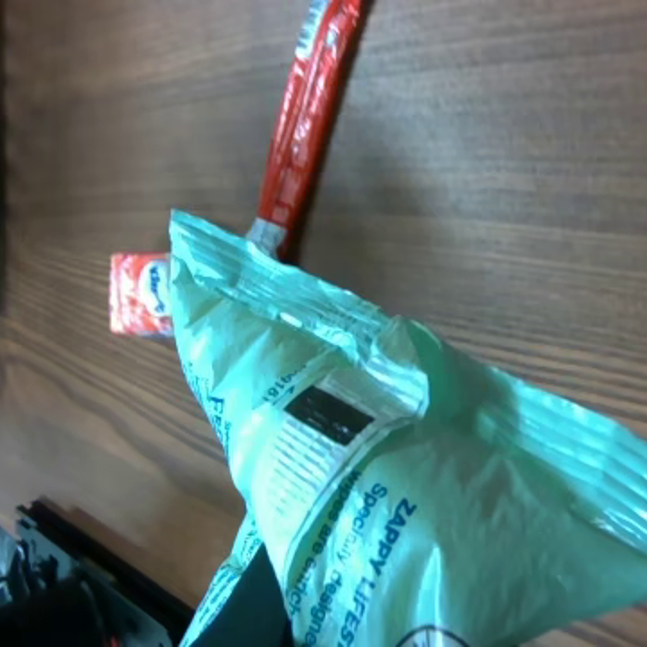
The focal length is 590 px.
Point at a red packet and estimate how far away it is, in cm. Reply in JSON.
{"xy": [141, 270], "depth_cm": 34.2}
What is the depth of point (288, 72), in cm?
30.8
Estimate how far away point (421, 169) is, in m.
0.265
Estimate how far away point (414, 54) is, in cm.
26.3
